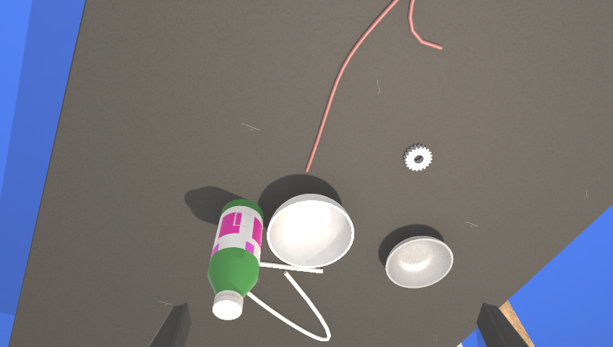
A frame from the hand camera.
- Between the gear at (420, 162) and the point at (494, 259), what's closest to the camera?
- The gear at (420, 162).
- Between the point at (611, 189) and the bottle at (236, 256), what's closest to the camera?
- The bottle at (236, 256).
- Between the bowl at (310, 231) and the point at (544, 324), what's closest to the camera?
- The bowl at (310, 231).
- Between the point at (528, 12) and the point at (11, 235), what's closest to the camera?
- The point at (528, 12).
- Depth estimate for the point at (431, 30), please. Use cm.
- ~42.6 cm.
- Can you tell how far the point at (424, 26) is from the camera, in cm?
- ~42.4 cm.
